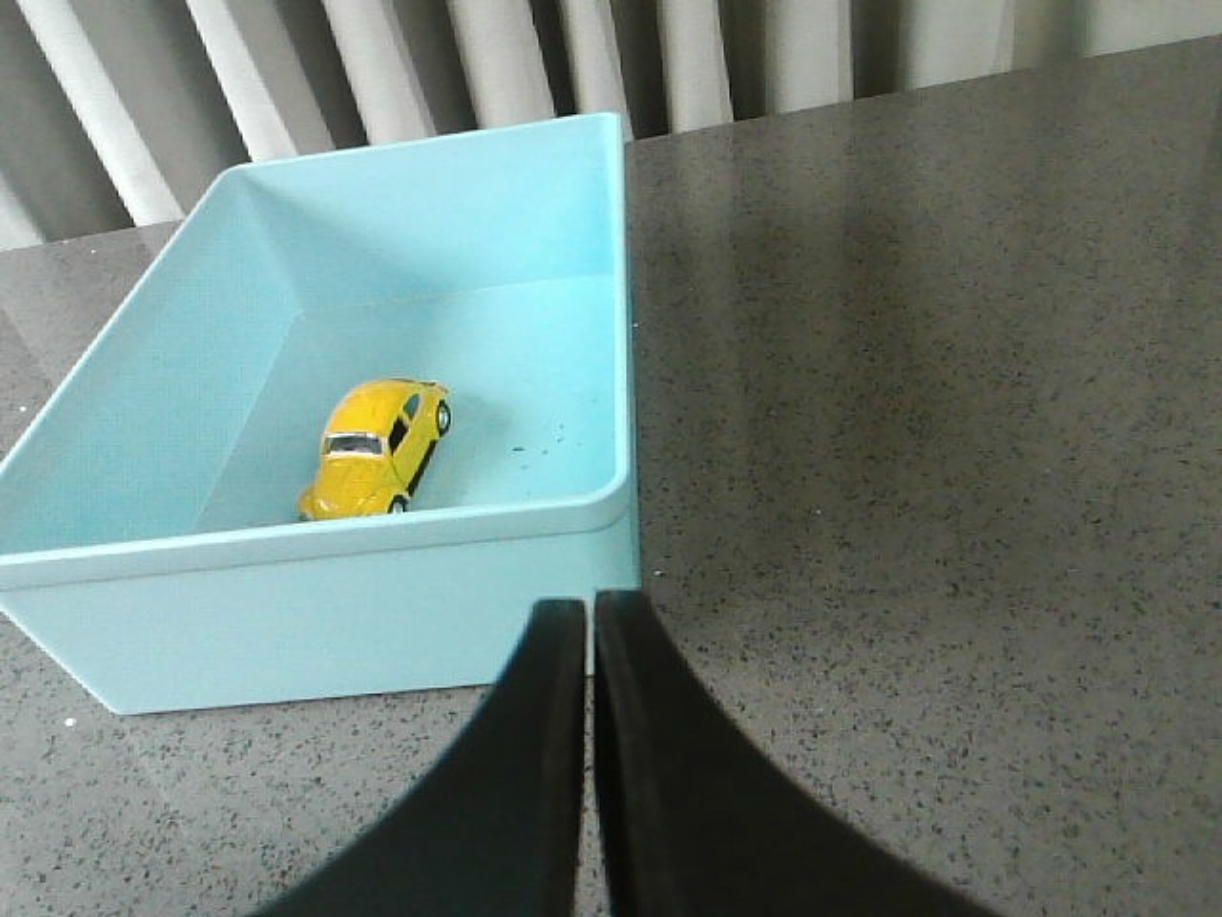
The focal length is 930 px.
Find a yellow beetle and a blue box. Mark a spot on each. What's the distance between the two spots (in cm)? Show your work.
Yellow beetle: pixel (384, 430), depth ≈ 43.6 cm
Blue box: pixel (455, 258), depth ≈ 58.6 cm
Offset across the image ≈ 10.5 cm
Depth offset = 58.6 − 43.6 = 15.0 cm
Distance = √(offset across the image² + depth offset²) = √(10.5² + 15.0²) = 18.3 cm
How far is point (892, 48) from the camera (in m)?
0.73
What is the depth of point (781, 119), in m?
0.73
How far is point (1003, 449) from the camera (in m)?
0.42
